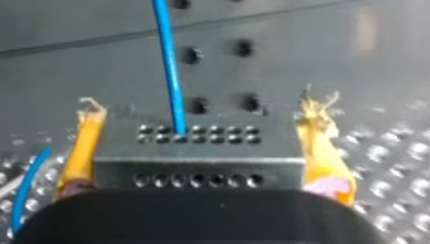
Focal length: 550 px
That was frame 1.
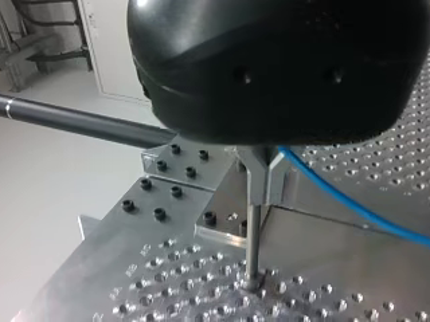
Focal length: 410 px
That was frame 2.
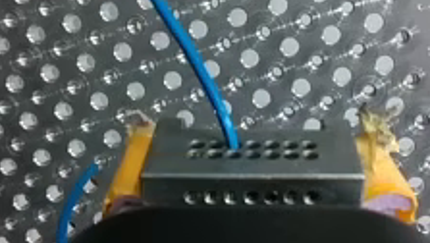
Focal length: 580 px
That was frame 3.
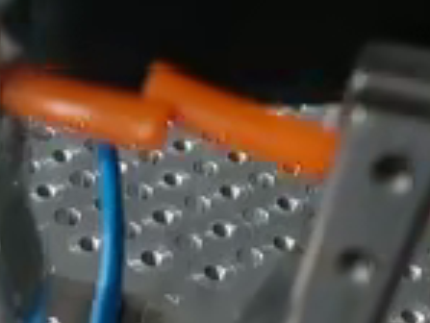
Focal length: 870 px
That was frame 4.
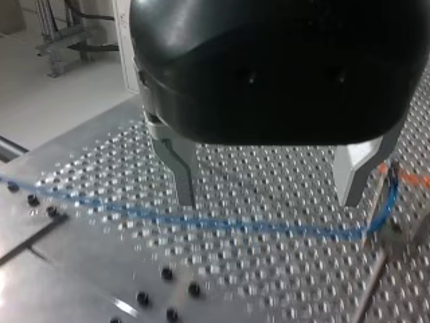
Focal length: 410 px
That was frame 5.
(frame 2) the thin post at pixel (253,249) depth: 25.7 centimetres.
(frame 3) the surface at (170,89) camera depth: 29.7 centimetres.
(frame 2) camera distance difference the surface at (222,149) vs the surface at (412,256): 11.8 centimetres.
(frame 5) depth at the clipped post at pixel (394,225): 40.9 centimetres.
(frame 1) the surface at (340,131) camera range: 30.1 centimetres.
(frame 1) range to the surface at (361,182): 30.6 centimetres.
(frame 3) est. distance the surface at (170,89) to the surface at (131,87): 2.0 centimetres.
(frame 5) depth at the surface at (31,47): 249.6 centimetres.
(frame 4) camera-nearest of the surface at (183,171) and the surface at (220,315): The surface at (220,315).
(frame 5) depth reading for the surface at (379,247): 38.6 centimetres.
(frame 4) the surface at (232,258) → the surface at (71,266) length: 5.2 centimetres.
